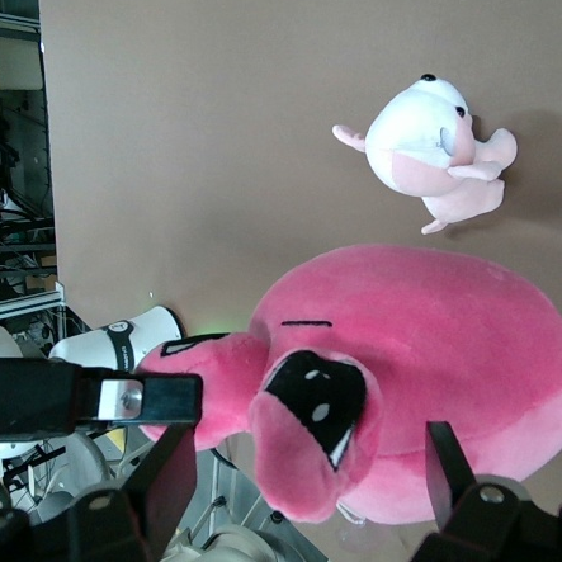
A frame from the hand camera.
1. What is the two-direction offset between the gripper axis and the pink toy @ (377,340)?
right by 2.7 cm, then up by 1.6 cm
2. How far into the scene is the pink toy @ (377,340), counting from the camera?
22.2 cm
